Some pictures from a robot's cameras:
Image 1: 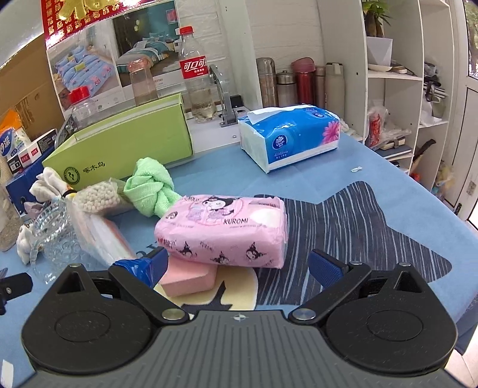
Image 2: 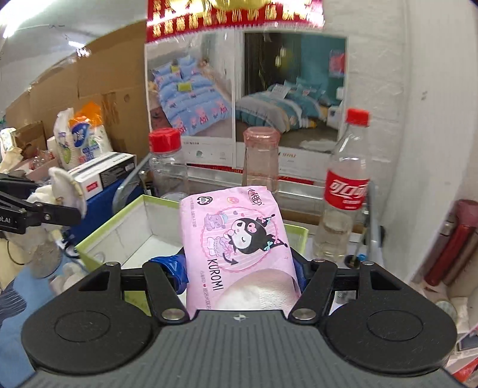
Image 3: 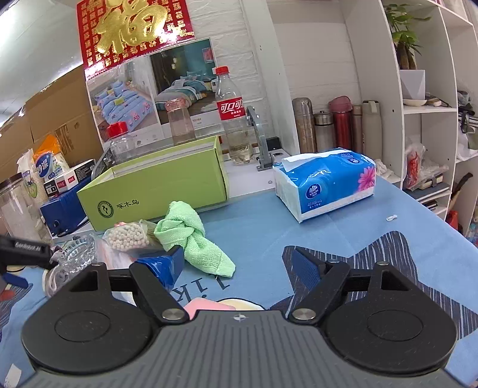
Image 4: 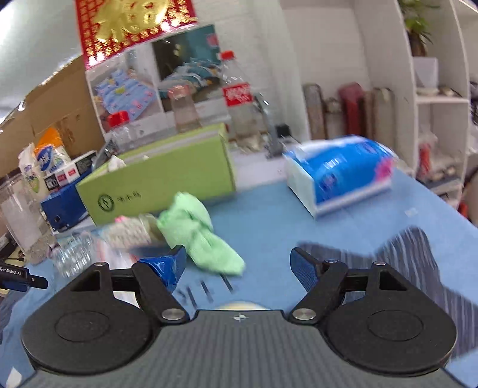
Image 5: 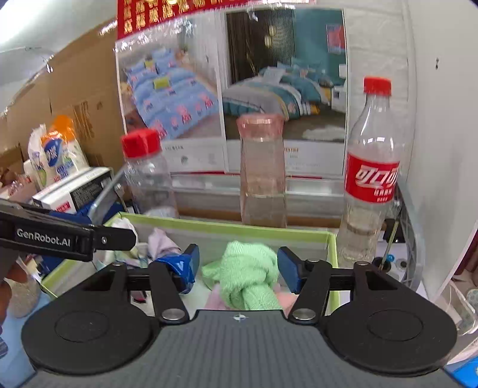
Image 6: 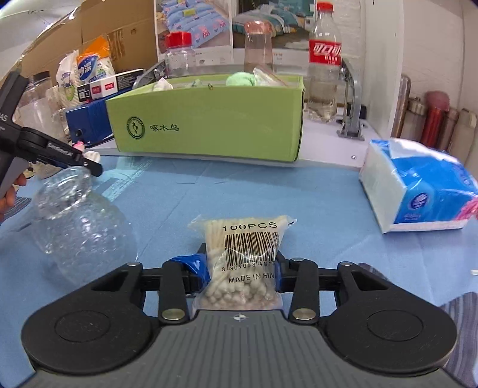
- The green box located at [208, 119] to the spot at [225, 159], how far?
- I'd say 0.062 metres.
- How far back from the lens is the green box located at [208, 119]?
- 0.250 metres, roughly.
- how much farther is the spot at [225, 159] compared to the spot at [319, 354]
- Depth difference is 0.253 metres.
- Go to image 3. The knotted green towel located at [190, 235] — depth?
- The knotted green towel located at [190, 235] sits about 0.272 metres away.
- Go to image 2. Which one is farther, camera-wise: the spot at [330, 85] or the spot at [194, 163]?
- That's the spot at [194, 163].
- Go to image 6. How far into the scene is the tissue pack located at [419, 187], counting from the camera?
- Roughly 0.144 metres from the viewpoint.
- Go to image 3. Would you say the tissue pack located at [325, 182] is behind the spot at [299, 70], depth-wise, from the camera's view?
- No.
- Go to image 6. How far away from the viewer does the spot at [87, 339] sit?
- Roughly 0.037 metres.
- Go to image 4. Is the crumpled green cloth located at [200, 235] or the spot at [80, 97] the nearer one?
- It looks like the crumpled green cloth located at [200, 235] is nearer.
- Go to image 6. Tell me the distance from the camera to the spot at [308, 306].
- Close to 0.060 metres.
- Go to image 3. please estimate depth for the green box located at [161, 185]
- About 0.343 metres.
